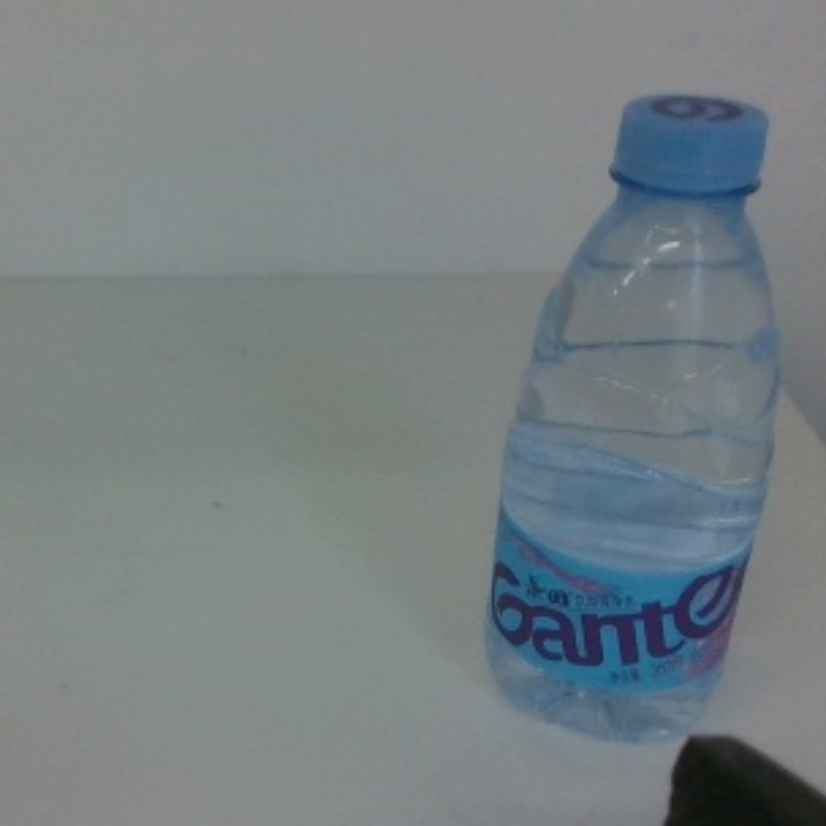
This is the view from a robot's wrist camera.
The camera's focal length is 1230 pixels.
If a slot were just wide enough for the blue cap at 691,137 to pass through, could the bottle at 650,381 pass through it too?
No
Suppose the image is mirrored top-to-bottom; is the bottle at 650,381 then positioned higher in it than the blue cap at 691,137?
Yes
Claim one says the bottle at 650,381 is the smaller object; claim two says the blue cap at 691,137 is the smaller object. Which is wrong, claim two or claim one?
Claim one
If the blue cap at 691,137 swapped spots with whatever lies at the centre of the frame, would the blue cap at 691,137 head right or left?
Left
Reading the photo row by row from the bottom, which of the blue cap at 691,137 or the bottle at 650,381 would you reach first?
The bottle
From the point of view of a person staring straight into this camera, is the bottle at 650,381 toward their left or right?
Left
